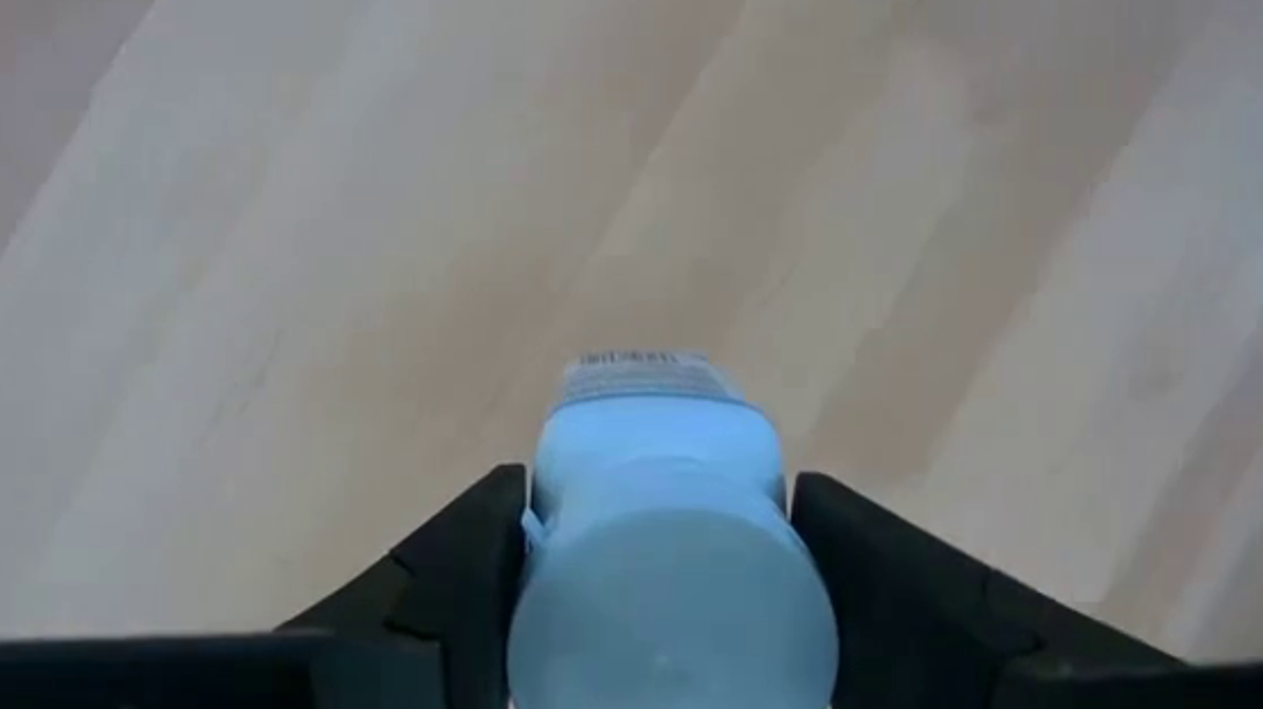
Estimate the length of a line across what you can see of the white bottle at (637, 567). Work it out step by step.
Real size: about 3.1 cm
Opposite edges: (527, 567), (812, 567)
Size in pixels = 812 - 527 = 285 px
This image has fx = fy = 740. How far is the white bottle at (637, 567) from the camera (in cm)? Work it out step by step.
Distance from the camera = focal length * real size / size in pixels = 740 * 3.1 / 285 = 8.0 cm
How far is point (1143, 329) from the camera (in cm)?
26.9
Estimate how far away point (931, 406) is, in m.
0.257
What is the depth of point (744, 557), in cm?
8.0
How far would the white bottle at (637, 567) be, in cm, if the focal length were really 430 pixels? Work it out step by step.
Distance from the camera = focal length * real size / size in pixels = 430 * 3.1 / 285 = 4.7 cm
